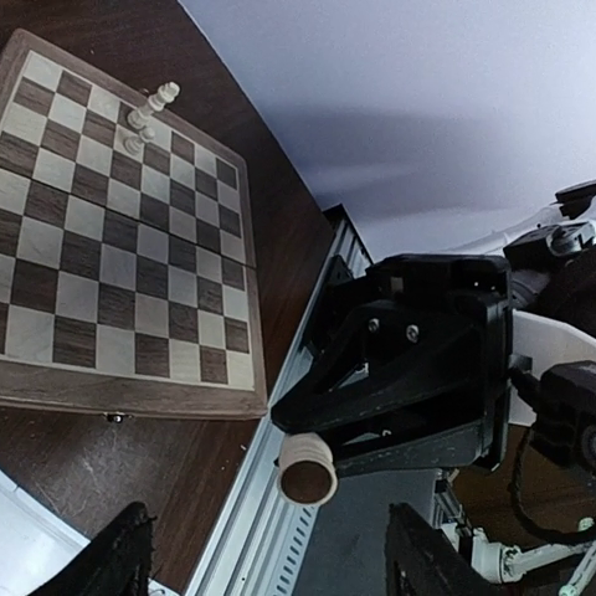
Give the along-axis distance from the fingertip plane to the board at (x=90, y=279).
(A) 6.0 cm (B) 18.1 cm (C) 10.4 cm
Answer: B
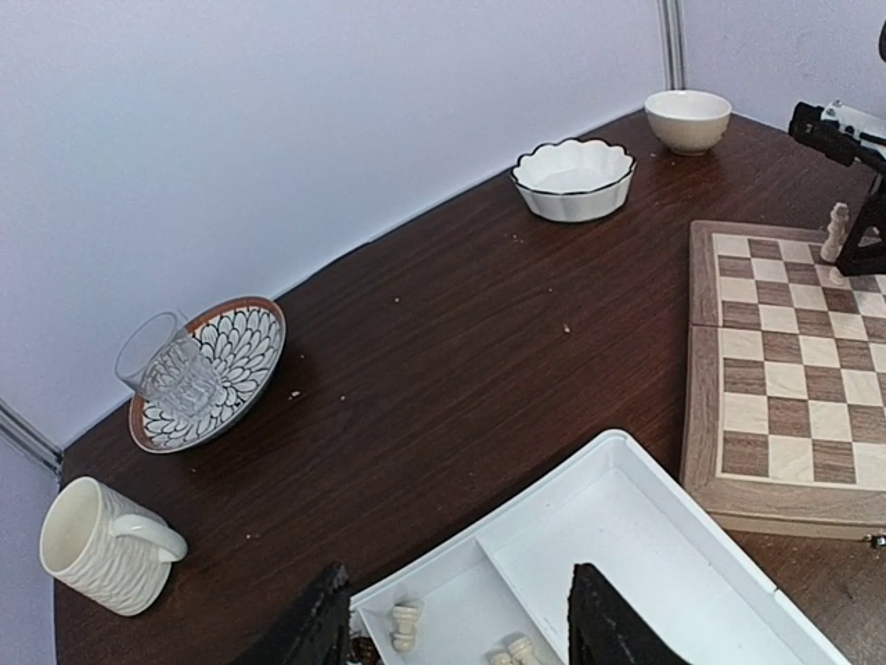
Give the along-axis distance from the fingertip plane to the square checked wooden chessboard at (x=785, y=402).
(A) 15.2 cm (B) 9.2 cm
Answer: A
